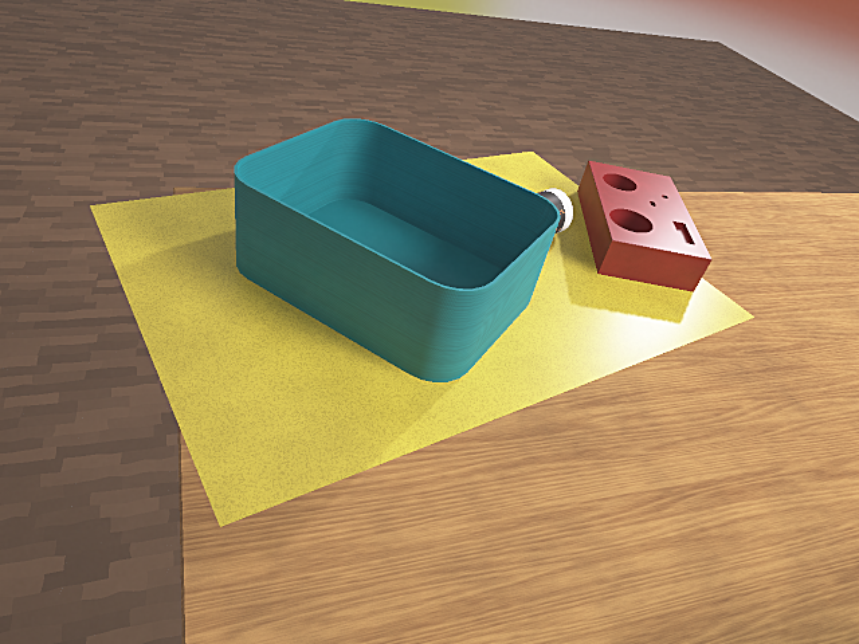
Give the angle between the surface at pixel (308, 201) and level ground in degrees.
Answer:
90
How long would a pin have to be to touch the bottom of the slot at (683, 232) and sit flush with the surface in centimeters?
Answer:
0.7
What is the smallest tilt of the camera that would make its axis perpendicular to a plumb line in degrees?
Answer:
40
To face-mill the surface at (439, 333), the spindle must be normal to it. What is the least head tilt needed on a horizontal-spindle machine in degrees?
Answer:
0
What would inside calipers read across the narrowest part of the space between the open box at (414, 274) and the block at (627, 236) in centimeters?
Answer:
10.5
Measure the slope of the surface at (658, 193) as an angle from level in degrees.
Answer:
1
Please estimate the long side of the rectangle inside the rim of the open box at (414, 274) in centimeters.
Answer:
26.8
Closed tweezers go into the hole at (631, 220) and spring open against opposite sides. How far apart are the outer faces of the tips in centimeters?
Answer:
5.4
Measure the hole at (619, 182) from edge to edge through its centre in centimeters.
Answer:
4.7
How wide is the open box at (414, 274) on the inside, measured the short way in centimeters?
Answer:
20.6
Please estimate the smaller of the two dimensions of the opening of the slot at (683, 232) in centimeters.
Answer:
1.6
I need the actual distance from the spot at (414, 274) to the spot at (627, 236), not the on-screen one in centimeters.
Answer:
33.8
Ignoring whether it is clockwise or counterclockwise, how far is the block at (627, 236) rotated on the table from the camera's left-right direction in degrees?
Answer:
86
